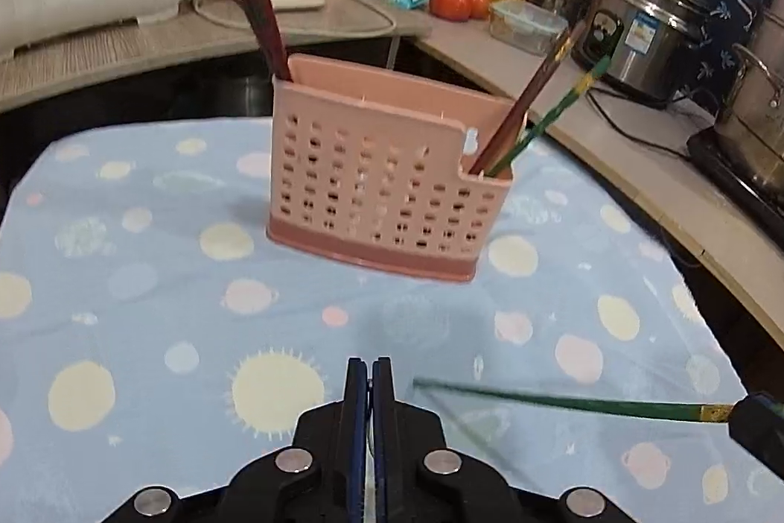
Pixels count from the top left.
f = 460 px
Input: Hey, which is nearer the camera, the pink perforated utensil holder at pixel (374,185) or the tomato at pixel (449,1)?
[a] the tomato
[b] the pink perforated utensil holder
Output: b
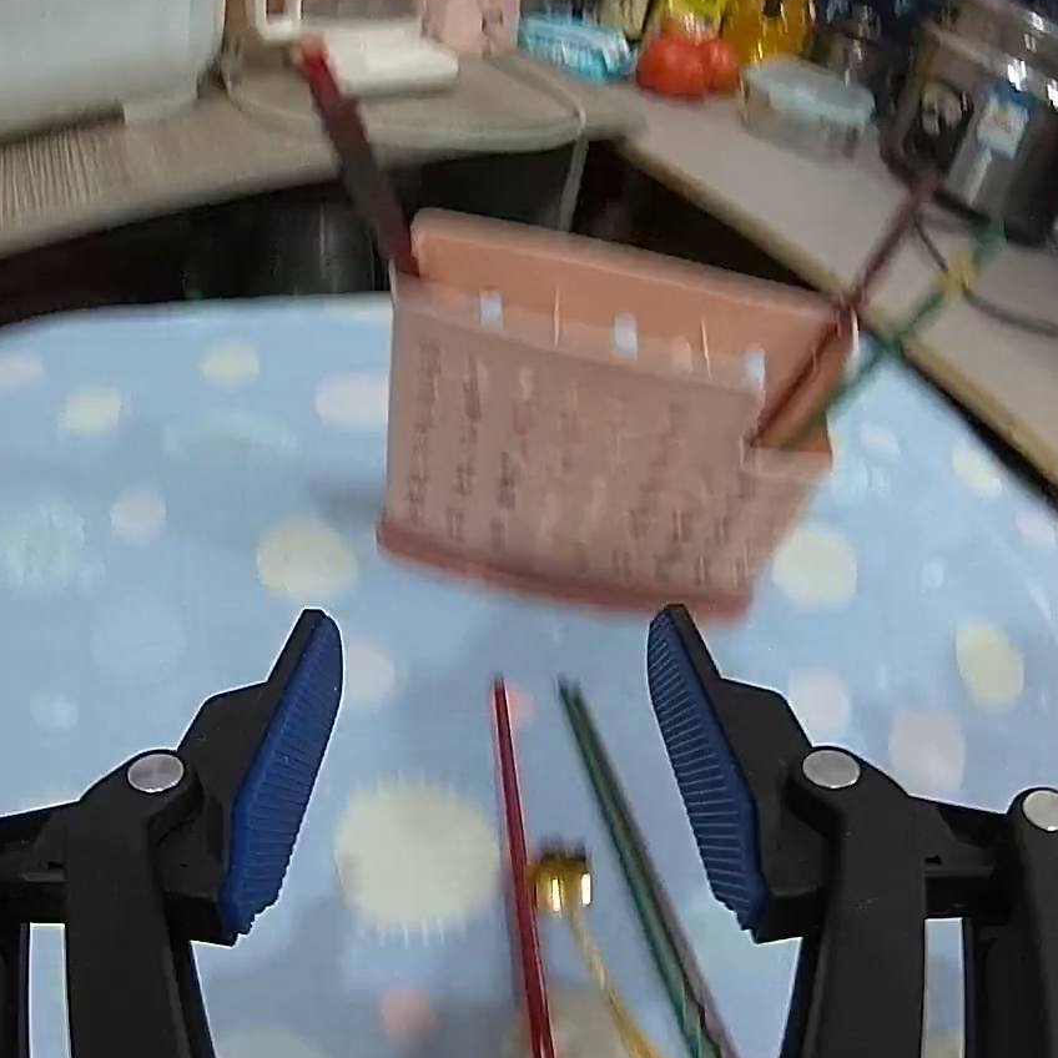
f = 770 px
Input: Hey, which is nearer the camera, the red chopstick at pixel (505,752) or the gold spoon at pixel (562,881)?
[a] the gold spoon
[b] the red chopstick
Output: a
